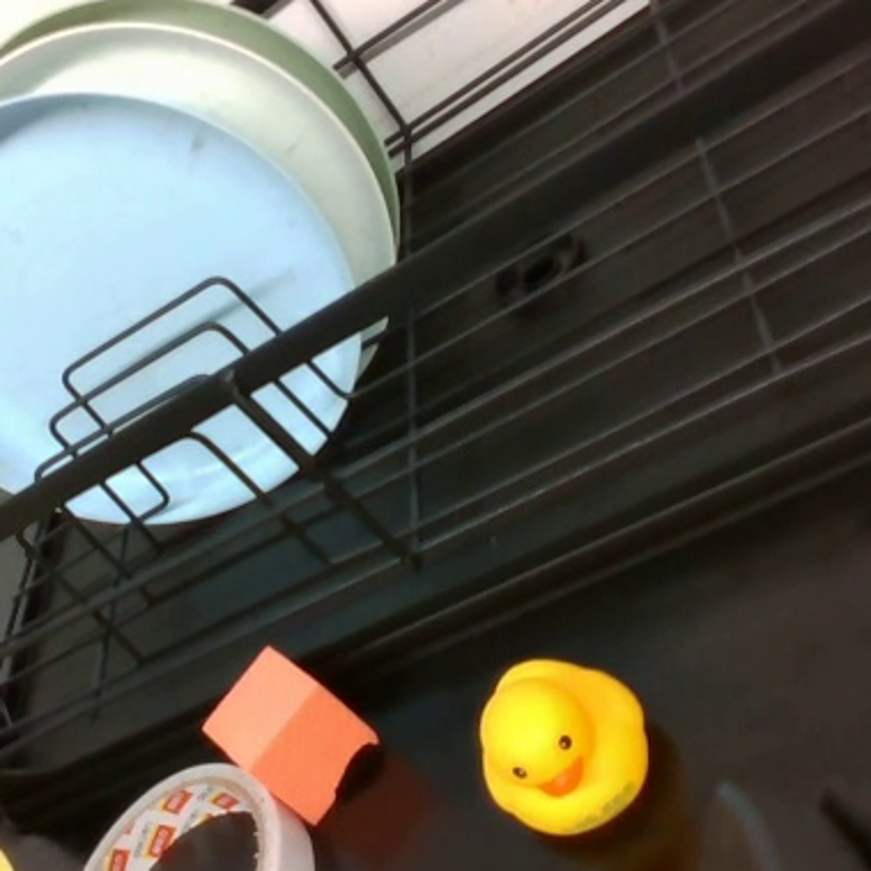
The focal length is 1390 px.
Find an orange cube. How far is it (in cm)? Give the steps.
Position in the image: (281, 725)
Edges: (234, 687), (340, 776)
Apparent size = sqrt((340 - 234)**2 + (776 - 687)**2) = 138 px
Physical size ~ 4.5 cm
Distance = focal length * physical size / apparent size = 1390 * 4.5 / 138 = 45.3 cm
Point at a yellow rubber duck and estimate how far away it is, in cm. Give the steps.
Position in the image: (561, 731)
Edges: (564, 663), (564, 833)
Apparent size = 833 - 663 = 170 px
Physical size ~ 4.7 cm
Distance = focal length * physical size / apparent size = 1390 * 4.7 / 170 = 38.4 cm
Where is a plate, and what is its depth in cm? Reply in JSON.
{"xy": [47, 226], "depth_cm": 52.5}
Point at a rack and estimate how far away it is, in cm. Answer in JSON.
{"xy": [754, 173], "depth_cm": 50.2}
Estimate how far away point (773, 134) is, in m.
0.51
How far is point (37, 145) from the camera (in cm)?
50.4
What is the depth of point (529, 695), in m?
0.38
